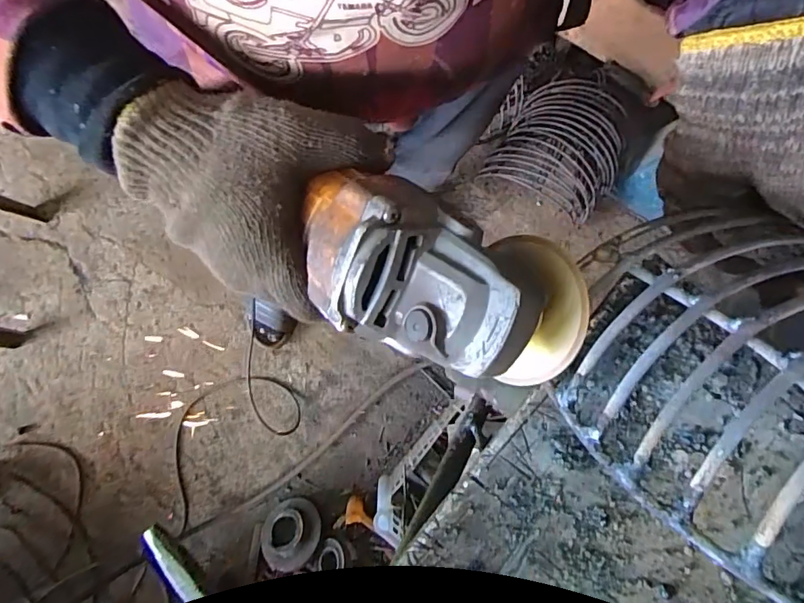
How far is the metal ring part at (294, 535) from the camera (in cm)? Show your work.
Edges: (291, 497), (291, 572)
True span: about 15.7 cm
Apparent span = 572 - 497 = 75 px
Focal length: about 500 px
Depth = focal length * true span / apparent span = 500 * 15.7 / 75 = 104.7 cm
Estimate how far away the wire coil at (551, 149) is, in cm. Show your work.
Edges: (598, 77), (540, 196)
True span: about 29.6 cm
Apparent span = sqrt((598 - 540)^2 + (196 - 77)^2) = 132 px
Depth = focal length * true span / apparent span = 500 * 29.6 / 132 = 112.1 cm
